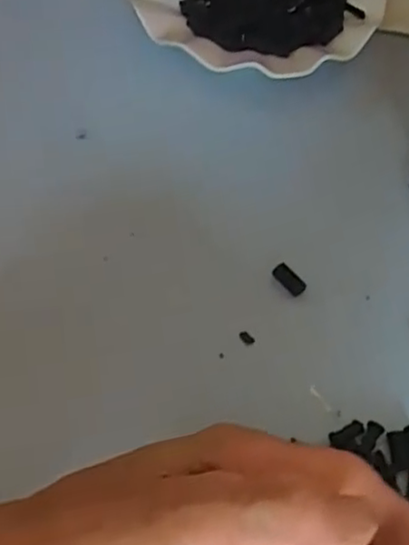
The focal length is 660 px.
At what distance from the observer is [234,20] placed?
43.6cm

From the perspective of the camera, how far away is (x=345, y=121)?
0.402 metres

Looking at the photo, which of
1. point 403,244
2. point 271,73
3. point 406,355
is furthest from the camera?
point 271,73

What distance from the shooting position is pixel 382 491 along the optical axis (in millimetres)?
227

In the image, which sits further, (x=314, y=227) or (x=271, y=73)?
(x=271, y=73)

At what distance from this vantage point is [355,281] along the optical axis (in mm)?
348

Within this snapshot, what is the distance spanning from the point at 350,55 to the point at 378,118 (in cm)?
4.9

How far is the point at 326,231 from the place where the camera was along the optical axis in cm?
35.9

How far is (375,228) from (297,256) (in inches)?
1.97

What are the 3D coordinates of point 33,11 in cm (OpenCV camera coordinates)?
(-12.0, -18.2, 45.2)

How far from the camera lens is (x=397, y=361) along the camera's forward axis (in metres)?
0.328

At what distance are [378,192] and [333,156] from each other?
35mm

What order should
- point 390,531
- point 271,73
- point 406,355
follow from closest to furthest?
point 390,531 < point 406,355 < point 271,73

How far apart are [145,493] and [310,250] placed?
0.182 m

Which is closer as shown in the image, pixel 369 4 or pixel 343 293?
pixel 343 293

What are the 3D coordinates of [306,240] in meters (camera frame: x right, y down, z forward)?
(0.055, -0.017, 0.354)

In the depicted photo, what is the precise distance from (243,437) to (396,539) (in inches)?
2.29

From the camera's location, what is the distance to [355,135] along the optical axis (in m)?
0.398

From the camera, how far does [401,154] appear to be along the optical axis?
39.3 cm

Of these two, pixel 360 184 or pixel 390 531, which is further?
pixel 360 184

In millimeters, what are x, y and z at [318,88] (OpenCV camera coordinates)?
(73, -117, 409)

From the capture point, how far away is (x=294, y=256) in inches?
13.83

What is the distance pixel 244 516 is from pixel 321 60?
30.1cm
